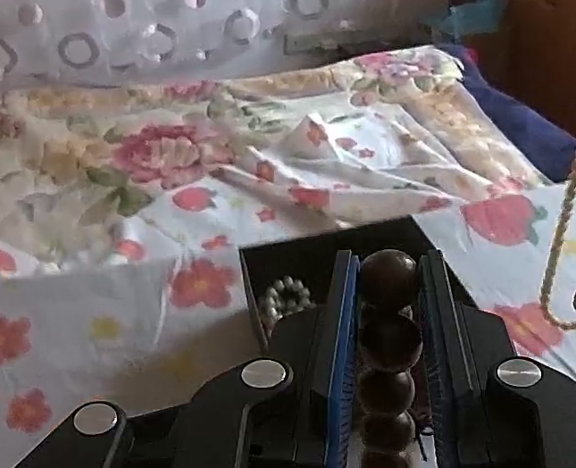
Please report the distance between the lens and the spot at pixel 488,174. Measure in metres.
0.996m.
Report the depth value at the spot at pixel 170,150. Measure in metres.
1.137m.
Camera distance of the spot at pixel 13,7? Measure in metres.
1.724m.
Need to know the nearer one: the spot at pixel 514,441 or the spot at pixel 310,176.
The spot at pixel 514,441.
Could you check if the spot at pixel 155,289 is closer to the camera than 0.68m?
Yes.
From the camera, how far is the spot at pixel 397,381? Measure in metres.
0.119m.
